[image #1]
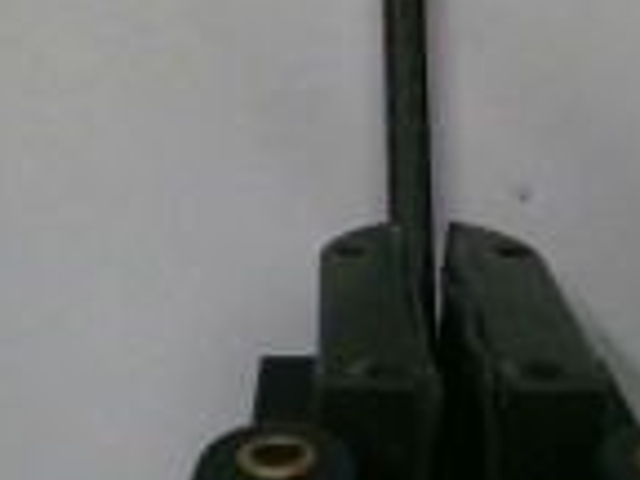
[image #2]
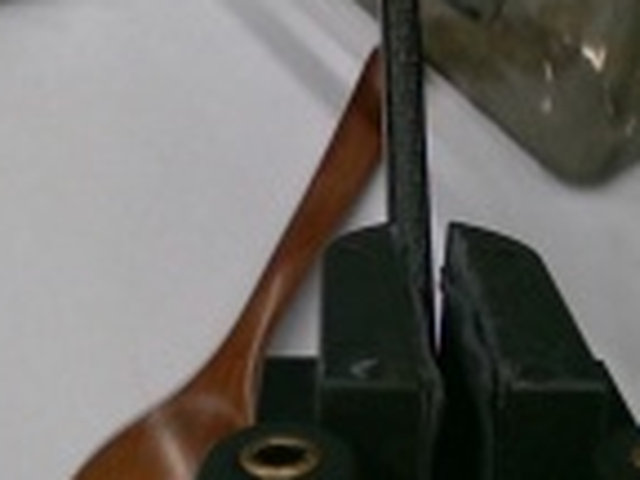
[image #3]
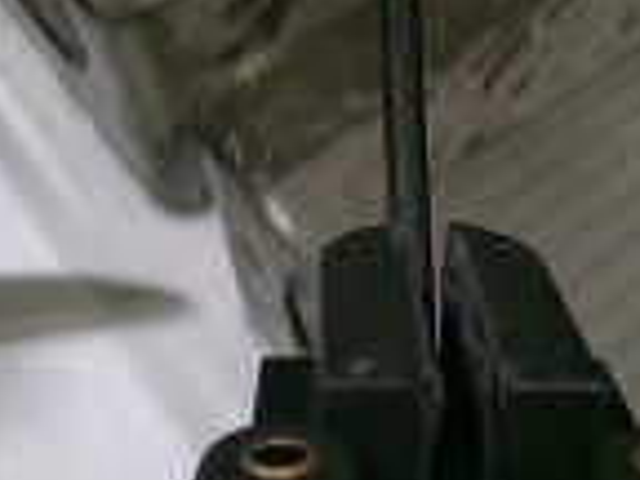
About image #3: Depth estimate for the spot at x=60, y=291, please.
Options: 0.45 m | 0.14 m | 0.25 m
0.25 m
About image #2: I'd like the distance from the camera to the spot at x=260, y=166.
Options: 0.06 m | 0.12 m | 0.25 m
0.25 m
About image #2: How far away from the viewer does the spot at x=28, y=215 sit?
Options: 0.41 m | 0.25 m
0.25 m
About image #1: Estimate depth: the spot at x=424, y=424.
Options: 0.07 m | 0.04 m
0.07 m
